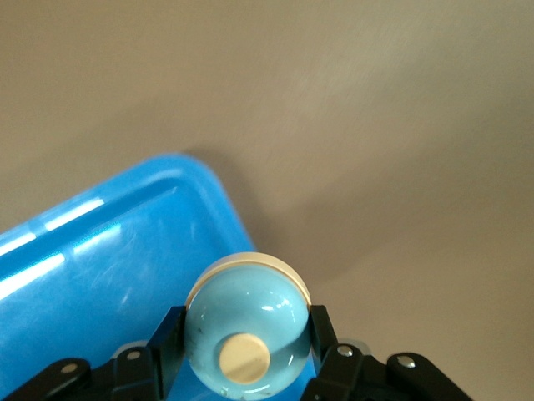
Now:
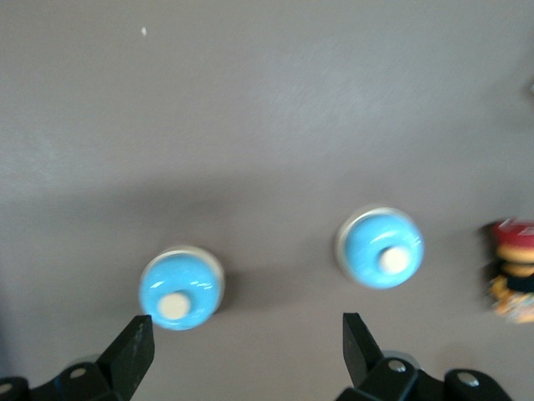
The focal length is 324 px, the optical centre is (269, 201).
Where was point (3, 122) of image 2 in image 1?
[255, 68]
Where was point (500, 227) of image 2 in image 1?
out of view
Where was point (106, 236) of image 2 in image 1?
[380, 148]
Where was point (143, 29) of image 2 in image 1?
out of view
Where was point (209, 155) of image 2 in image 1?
[455, 28]
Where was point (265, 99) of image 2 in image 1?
out of view
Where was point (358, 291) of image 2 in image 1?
out of view
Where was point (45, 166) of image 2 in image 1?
[304, 97]
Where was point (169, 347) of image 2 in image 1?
[471, 241]
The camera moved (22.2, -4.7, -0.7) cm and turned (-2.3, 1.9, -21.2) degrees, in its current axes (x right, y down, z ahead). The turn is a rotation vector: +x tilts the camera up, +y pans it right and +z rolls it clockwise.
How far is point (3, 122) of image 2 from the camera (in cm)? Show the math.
Match in image 1: (255, 68)
Lens distortion: small
With the camera's turn undone = (255, 68) rotated by (2.3, -1.9, 21.2) degrees = (296, 55)
Parallax in x = 296 - 3 = 293 px
Pixels from centre = 296 - 269 = 27 px
Depth = (focal length * move right - pixels from centre * move ahead) / parallax = (324 * 22.2 - 27 * (-0.7)) / 293 = (7192.8 - (-18.9)) / 293 = 7211.7 / 293 = 24.6 cm
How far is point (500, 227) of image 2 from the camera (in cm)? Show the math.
Match in image 1: out of view, so can't triangulate
Depth: about 25.9 cm
